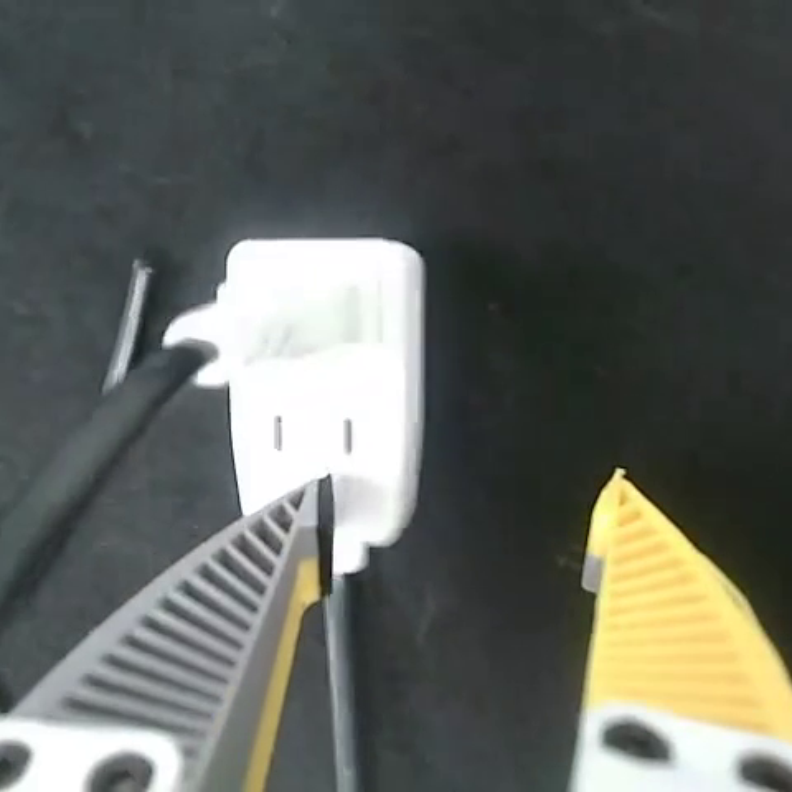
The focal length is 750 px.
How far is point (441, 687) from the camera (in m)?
0.144
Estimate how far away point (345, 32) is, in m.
0.136
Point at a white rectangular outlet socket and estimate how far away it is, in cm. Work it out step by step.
Position in the image: (334, 408)
Opposite edges: (230, 406), (421, 406)
Span in the image = 421 - 230 = 191 px
Actual span: about 3.4 cm
Distance = focal length * actual span / span in the image = 750 * 3.4 / 191 = 13.4 cm
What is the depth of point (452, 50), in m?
0.134
